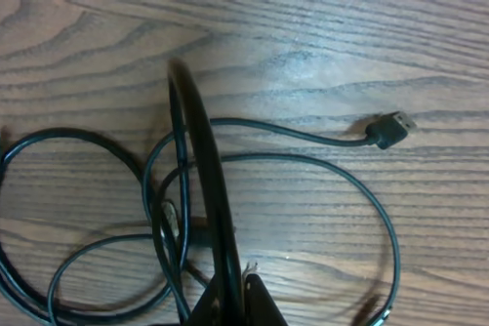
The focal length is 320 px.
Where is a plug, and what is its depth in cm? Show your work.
Location: (387, 130)
Opposite edges: (374, 140), (407, 116)
Size in pixels = √((407 − 374)² + (140 − 116)²) = 41 px
Physical size ≈ 2.4 cm
Depth = focal length × physical size ÷ size in pixels = 320 × 2.4 ÷ 41 = 18.7 cm
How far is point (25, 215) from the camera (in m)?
0.189
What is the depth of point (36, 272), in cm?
19.9
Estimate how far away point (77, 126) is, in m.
0.176
